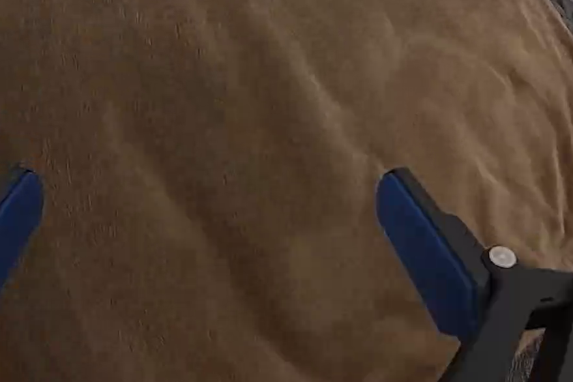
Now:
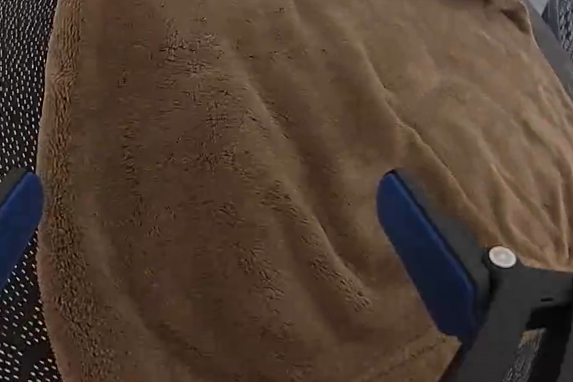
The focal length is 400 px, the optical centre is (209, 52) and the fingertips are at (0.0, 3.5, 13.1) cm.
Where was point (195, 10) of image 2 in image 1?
[65, 57]
